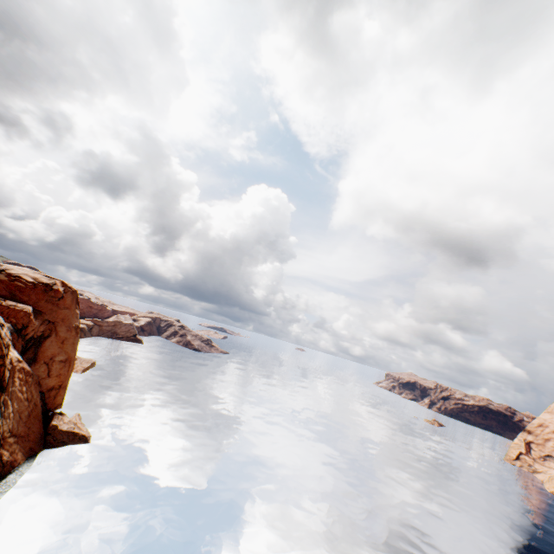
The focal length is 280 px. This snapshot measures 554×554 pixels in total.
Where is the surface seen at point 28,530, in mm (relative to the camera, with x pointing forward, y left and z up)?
(23141, 20718, -21152)

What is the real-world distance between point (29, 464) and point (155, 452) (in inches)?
556

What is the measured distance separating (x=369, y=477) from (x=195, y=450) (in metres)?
32.1

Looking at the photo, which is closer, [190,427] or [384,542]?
[384,542]

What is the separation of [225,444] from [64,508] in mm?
25386

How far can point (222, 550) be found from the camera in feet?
86.9

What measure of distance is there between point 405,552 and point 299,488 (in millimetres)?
14398

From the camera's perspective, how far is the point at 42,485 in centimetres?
2819

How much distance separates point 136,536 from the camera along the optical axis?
25.4 m

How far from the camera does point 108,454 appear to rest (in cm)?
3622

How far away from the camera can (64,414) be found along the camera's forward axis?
39500 millimetres

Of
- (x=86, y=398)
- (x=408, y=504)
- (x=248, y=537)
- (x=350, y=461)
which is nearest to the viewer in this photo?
(x=248, y=537)

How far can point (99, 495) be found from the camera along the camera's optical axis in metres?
28.9

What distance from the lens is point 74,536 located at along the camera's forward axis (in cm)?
2373

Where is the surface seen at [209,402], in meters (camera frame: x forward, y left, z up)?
(66.38, 16.28, -30.18)

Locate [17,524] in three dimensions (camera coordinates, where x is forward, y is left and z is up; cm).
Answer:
(2338, 2188, -2085)

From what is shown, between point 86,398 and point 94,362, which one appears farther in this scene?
point 94,362

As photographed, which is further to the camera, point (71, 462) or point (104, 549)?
point (71, 462)

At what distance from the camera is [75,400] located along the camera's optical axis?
159 feet

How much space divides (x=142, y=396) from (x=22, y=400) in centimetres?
2844

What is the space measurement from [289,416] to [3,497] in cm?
5788

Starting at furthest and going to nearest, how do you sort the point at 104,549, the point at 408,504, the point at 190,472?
the point at 408,504
the point at 190,472
the point at 104,549

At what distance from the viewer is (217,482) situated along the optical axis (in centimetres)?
3666
